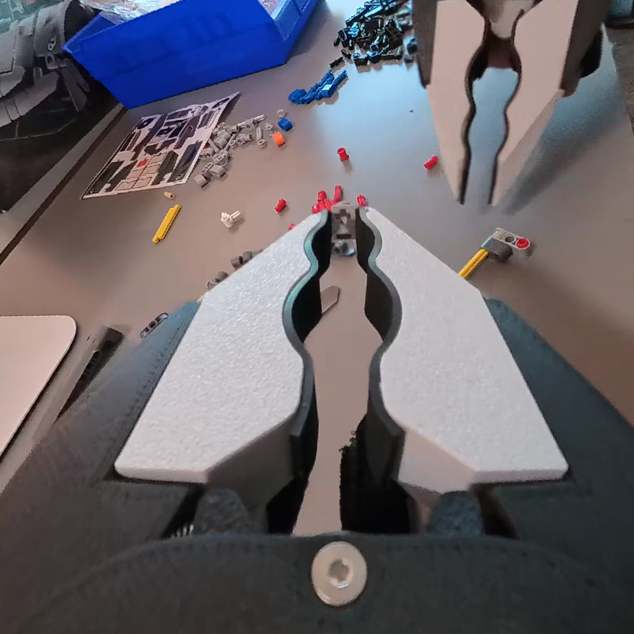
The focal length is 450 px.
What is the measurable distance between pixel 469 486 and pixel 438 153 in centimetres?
28.8

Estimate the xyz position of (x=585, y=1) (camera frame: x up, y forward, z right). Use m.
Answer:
(0.144, 0.181, 0.123)

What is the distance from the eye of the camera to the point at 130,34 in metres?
0.505

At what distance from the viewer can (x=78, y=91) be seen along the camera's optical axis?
611 millimetres

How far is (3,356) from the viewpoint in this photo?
0.385 m

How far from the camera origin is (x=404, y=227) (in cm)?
28.3

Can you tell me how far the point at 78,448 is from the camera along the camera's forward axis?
0.072m

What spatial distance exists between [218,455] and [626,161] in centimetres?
27.7

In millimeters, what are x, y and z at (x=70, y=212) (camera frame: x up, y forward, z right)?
(120, 501, -268)

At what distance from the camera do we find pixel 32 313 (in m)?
0.413

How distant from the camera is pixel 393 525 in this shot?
196 mm

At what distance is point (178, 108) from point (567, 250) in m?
0.502

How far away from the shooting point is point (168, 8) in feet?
1.510

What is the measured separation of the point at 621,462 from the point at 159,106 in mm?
650
